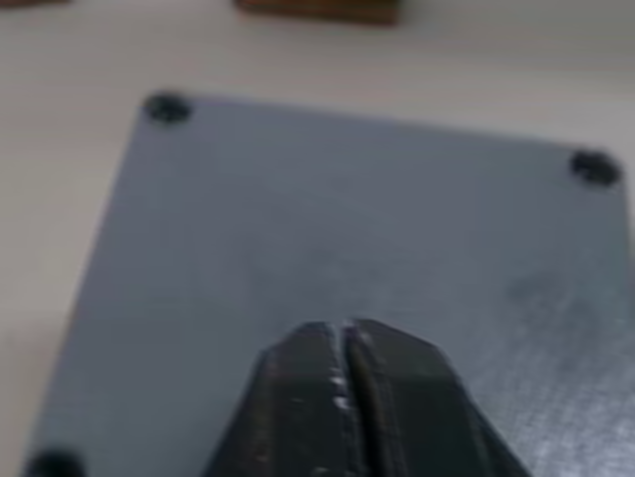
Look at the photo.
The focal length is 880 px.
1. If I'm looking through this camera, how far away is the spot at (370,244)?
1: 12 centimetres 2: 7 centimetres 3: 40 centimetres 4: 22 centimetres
1
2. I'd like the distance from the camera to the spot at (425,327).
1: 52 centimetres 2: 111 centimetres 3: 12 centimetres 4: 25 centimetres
3
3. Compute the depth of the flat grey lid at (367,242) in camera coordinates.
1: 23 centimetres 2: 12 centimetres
2
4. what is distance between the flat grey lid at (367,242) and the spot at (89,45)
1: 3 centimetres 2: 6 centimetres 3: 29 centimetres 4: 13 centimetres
4
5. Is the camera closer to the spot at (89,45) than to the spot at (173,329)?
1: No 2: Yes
1
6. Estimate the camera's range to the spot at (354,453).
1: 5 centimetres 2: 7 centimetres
2
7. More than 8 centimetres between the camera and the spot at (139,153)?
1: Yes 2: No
1
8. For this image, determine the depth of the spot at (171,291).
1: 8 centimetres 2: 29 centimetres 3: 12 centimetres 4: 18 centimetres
3
